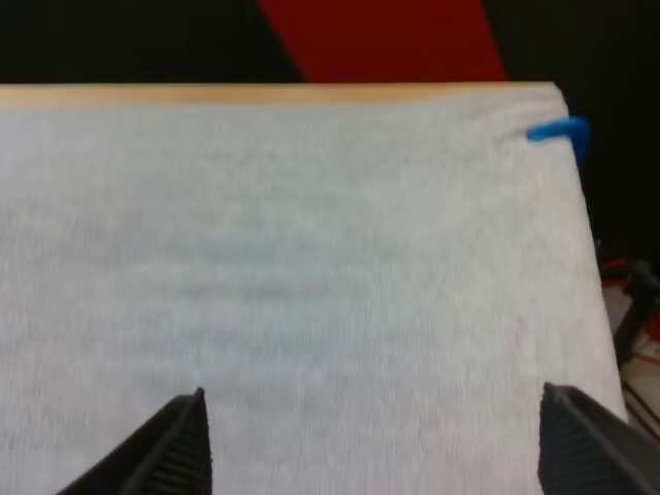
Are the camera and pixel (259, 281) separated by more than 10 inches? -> Yes.
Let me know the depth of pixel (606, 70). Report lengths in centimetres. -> The camera is 93.3 centimetres from pixel (606, 70).
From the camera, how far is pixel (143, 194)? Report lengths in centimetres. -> I'd estimate 55.6 centimetres.
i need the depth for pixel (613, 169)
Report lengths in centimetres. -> Roughly 107.8 centimetres from the viewpoint.
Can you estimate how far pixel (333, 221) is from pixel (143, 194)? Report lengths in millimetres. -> They're about 173 millimetres apart.
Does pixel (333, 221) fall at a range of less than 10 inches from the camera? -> No.
